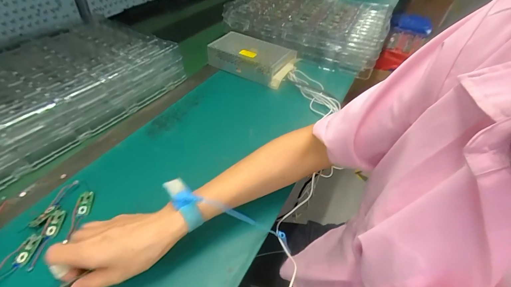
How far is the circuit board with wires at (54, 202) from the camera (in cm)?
35.7
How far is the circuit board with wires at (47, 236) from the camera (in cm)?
32.7
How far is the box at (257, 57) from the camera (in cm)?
64.1
